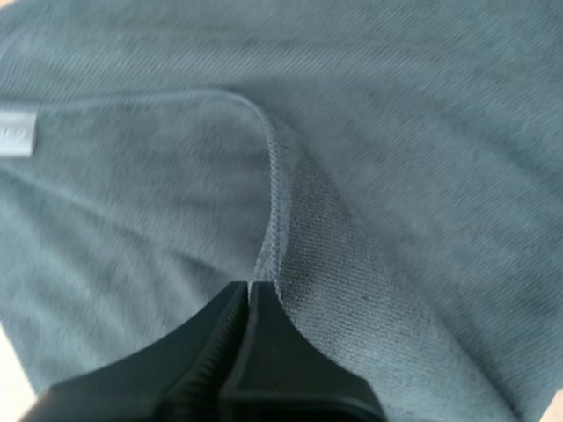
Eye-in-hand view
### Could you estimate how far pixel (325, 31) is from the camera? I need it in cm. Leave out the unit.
18.9

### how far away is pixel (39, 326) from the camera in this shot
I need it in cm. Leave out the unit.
20.4

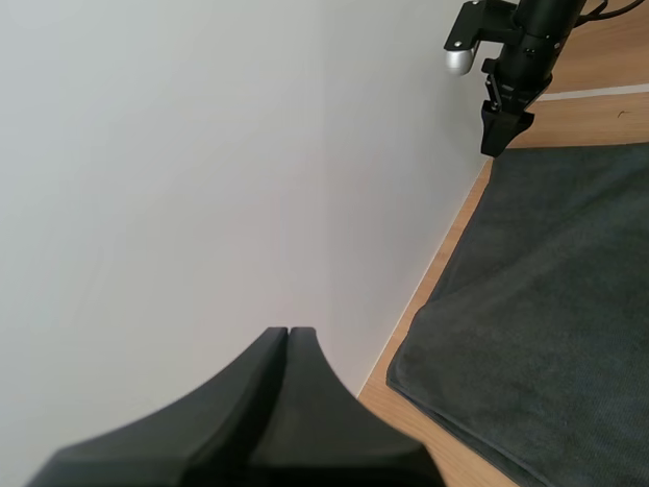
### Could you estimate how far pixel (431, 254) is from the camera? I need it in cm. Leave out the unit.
58.4

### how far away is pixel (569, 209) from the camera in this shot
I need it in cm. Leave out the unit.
46.9

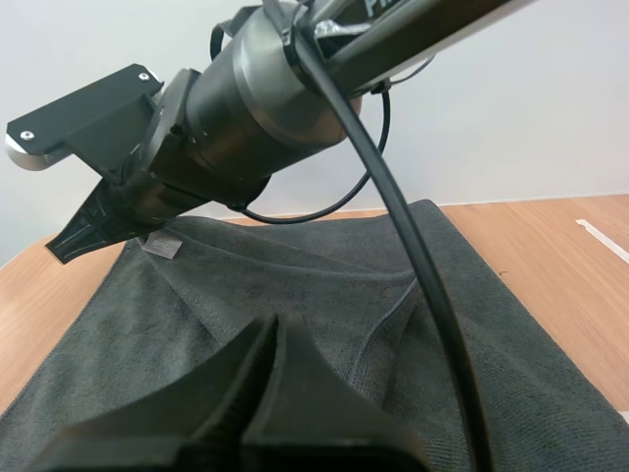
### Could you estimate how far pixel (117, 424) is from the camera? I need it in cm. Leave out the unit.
5.6

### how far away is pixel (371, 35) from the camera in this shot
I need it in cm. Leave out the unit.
12.6

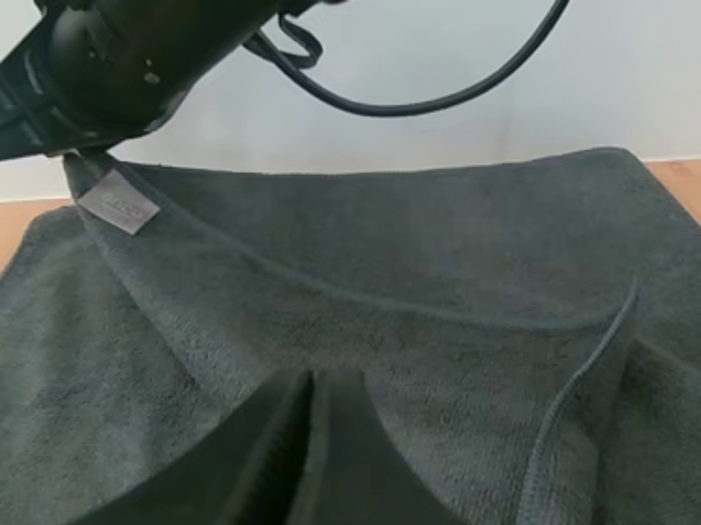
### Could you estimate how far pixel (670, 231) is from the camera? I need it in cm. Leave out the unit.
38.7

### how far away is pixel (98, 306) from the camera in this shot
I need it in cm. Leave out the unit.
38.9

